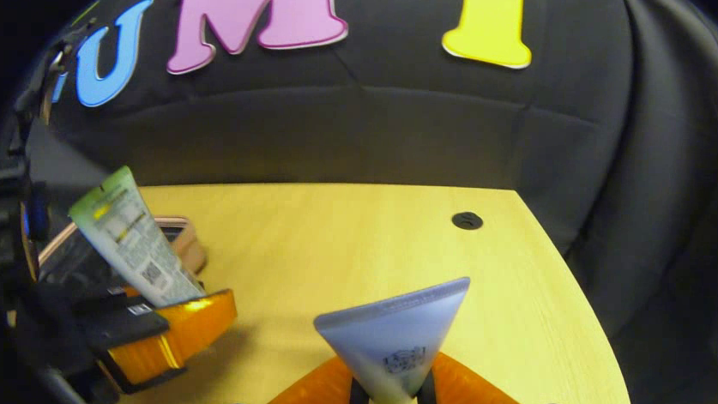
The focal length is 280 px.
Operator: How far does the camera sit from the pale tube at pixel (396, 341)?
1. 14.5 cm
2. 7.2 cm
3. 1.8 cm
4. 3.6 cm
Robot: 2
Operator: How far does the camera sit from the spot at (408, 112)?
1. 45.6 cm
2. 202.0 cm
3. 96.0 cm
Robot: 1
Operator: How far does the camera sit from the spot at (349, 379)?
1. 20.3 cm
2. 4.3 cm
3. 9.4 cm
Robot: 3
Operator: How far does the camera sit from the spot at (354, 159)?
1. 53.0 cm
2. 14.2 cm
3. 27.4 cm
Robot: 1
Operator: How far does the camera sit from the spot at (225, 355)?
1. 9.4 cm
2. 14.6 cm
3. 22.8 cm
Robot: 3
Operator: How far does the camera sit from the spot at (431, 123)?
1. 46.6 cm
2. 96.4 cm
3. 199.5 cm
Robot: 1
